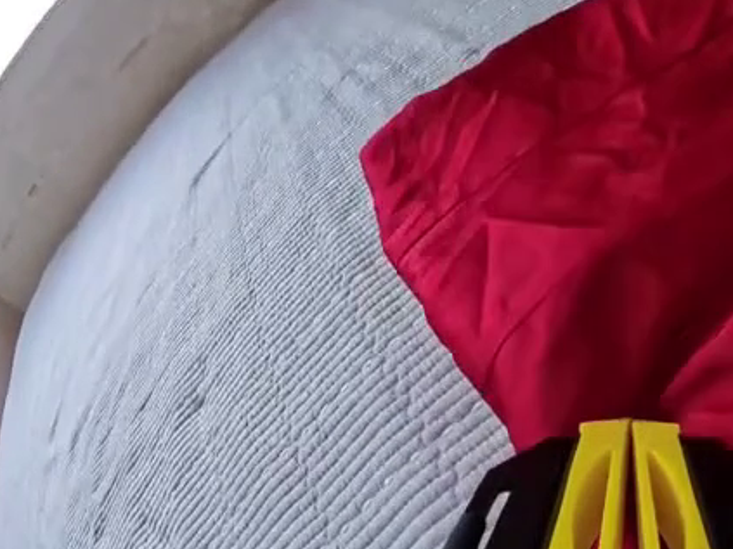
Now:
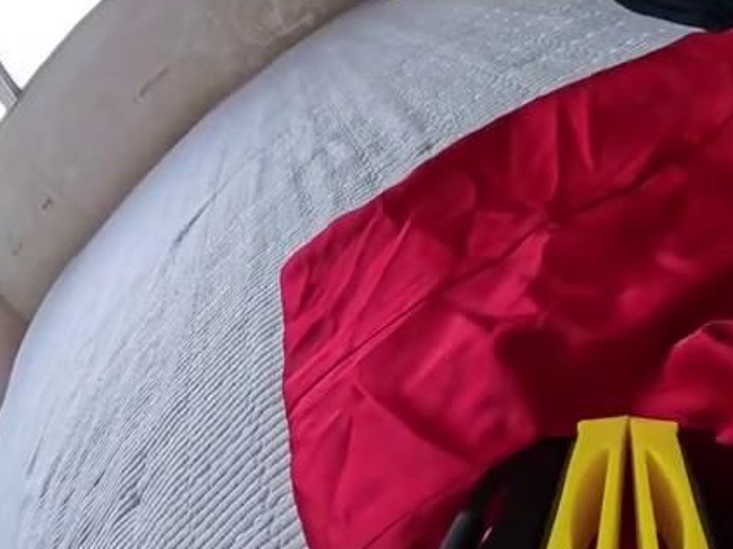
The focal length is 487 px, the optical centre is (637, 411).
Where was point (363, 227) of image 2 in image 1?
[447, 102]
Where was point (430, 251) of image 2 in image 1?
[525, 111]
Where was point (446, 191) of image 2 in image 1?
[523, 68]
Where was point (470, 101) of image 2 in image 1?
[507, 12]
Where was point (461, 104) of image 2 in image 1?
[498, 15]
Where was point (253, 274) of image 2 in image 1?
[306, 178]
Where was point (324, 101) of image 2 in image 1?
[335, 35]
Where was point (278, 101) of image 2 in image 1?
[277, 46]
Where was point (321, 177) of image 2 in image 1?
[359, 91]
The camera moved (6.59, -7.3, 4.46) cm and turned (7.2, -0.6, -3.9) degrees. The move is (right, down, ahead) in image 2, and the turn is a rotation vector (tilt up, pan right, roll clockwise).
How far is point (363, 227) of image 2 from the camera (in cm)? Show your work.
Same point in image 1: (447, 102)
Lens distortion: too large to triangulate
Depth ≈ 29.3 cm
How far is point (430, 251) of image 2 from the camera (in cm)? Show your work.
Same point in image 1: (525, 111)
Lens distortion: too large to triangulate
Depth ≈ 27.2 cm
